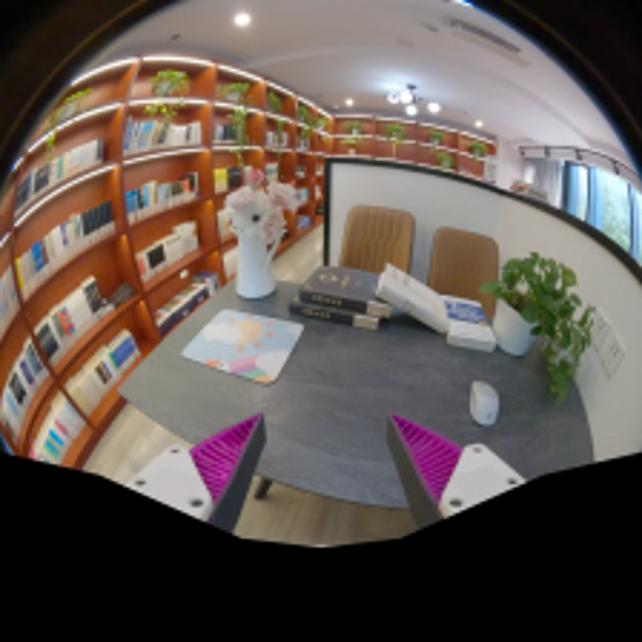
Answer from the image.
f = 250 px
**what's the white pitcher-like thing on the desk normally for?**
It's normally used to hold flowers or pour liquids.

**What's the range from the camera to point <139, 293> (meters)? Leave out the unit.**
1.241

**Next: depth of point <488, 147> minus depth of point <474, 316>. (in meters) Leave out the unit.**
2.279

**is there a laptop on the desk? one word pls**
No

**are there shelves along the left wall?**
Yes, wooden shelves run along the left wall.

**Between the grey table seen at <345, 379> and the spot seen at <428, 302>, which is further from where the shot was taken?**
spot seen at <428, 302>

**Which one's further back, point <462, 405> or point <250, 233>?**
point <250, 233>

